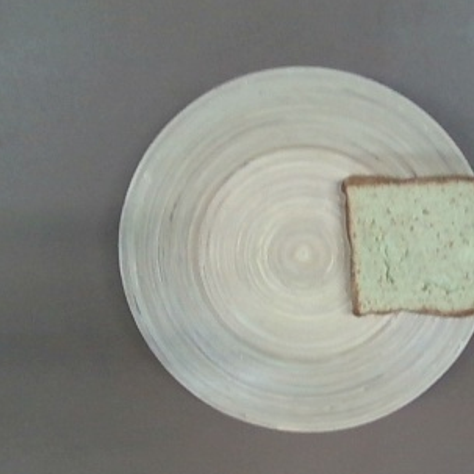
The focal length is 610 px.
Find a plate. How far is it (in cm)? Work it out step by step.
Position in the image: (251, 282)
Edge pixels: (288, 67), (303, 431)
Size in pixels = sqrt((303 - 288)**2 + (431 - 67)**2) = 364 px
Actual size ~ 30.5 cm
Depth = focal length * actual size / size in pixels = 610 * 30.5 / 364 = 51.1 cm
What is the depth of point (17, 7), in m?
0.47
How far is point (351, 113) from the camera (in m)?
0.47
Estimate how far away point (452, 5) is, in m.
0.46
